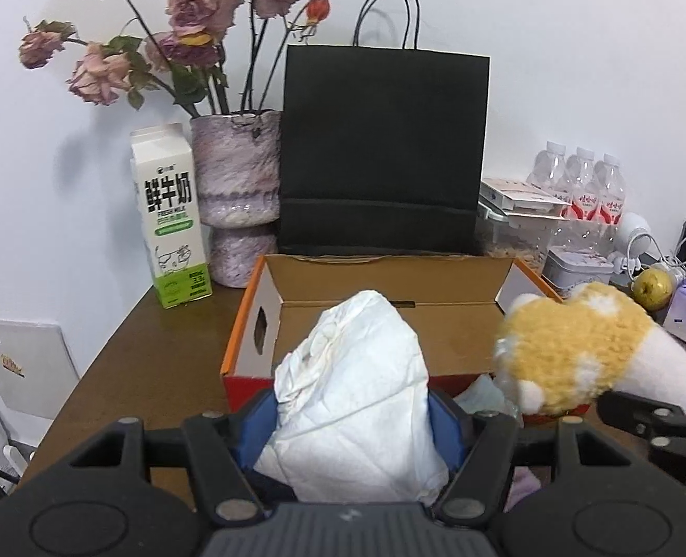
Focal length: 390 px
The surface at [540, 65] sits 49.5 cm from the camera.
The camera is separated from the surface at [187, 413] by 31.6 cm.
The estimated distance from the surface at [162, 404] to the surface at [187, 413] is 3.1 cm.
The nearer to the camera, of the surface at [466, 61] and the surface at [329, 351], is the surface at [329, 351].
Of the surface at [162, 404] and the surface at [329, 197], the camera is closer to the surface at [162, 404].
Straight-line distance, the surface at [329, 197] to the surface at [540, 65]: 40.8 cm.
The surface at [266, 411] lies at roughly 13.0 cm from the camera.
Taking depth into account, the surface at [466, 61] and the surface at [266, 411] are 44.3 cm apart.
